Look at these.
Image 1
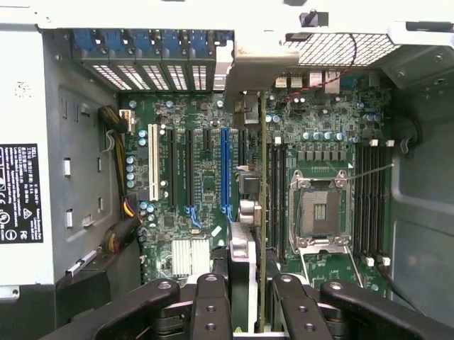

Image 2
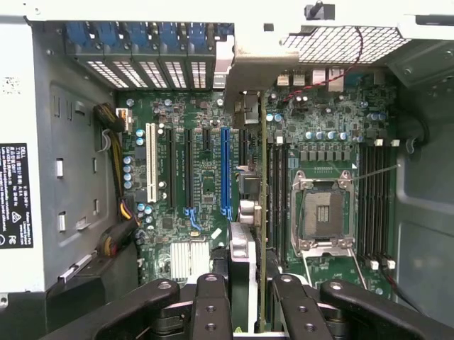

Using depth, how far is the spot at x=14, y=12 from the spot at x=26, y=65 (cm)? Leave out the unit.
3.0

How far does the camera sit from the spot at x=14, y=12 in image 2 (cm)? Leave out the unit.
16.1

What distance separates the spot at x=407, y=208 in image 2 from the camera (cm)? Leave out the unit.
32.2

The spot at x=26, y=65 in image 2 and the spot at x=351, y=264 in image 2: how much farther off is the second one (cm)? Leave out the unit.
17.2

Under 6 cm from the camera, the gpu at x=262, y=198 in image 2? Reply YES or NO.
NO

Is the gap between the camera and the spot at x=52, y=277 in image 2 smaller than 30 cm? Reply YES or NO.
YES

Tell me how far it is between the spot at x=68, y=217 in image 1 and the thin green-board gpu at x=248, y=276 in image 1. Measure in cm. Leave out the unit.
15.1

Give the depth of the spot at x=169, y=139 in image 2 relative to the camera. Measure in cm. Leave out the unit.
31.3

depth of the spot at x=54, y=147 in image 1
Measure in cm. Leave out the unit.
18.6

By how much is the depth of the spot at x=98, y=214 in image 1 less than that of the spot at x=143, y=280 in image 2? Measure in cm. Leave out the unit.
5.8

